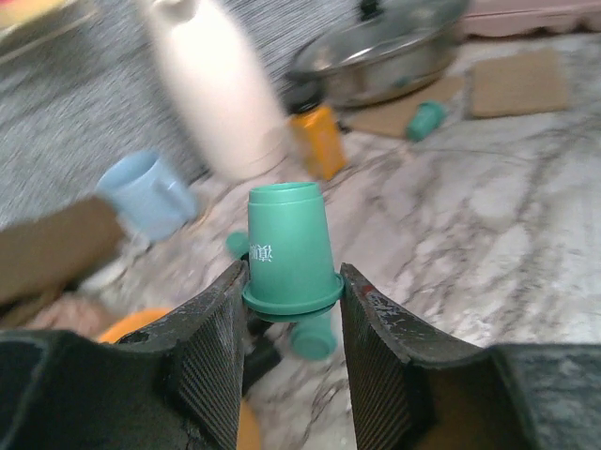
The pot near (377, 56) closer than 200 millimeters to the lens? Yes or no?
No.

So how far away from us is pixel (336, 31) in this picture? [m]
Approx. 0.606 meters.

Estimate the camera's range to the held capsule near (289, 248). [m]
Approx. 0.114 meters.

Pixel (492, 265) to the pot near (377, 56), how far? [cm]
Approx. 29.8 centimeters.

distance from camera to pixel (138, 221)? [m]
Approx. 0.448 meters.

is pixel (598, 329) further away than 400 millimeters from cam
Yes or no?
No.

